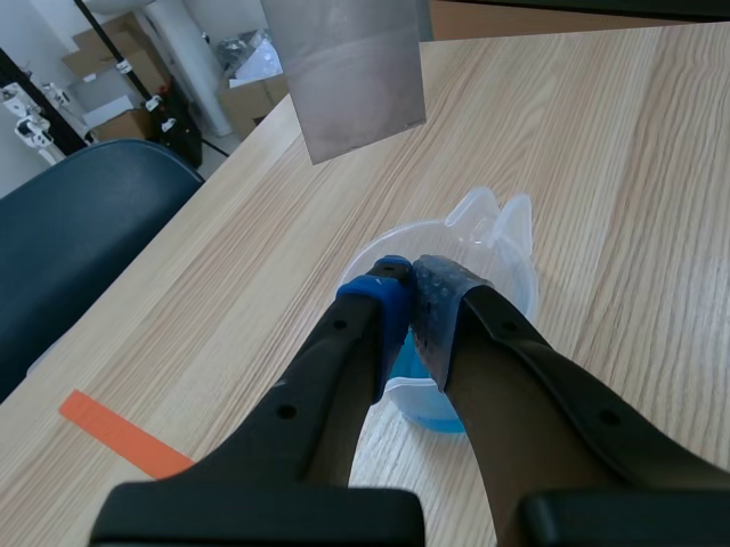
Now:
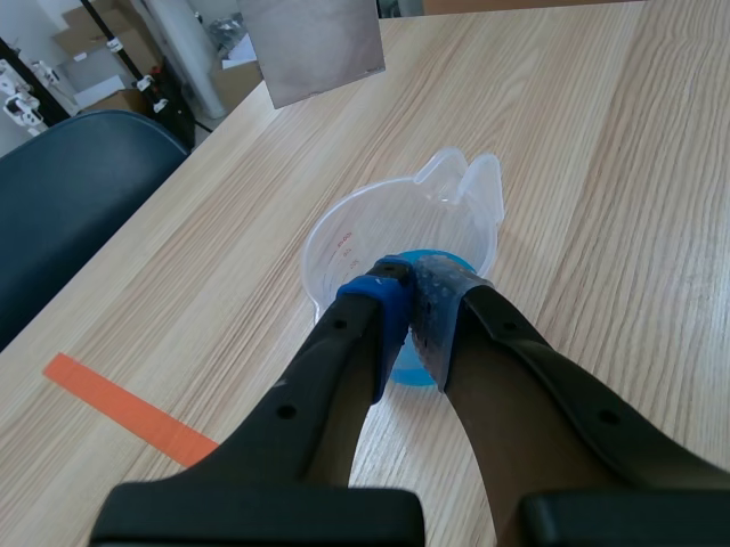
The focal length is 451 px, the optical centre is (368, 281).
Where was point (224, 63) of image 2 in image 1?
[231, 82]
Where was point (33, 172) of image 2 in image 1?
[48, 202]
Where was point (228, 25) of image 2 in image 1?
[235, 45]
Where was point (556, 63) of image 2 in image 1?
[574, 90]
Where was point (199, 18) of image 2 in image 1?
[206, 39]
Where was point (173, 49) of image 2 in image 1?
[181, 69]
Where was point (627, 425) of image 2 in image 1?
on the gripper
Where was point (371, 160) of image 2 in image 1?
[390, 189]
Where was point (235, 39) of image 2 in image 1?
[242, 58]
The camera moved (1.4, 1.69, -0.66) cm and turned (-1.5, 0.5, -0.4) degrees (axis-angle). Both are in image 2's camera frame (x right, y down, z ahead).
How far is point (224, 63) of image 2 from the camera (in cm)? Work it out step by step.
In image 1: (231, 82)
Lens distortion: small
Without the rotation = (231, 82) rotated by (1.5, -0.5, 0.4) degrees = (226, 66)
Parallax in y = 66 - 63 = 3 px, too small to triangulate
Depth ~ 195.2 cm
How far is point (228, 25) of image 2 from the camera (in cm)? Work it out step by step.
In image 1: (235, 45)
Lens distortion: small
Without the rotation = (235, 45) rotated by (1.5, -0.5, 0.4) degrees = (230, 28)
Parallax in y = 28 - 25 = 3 px, too small to triangulate
Depth ~ 198.5 cm
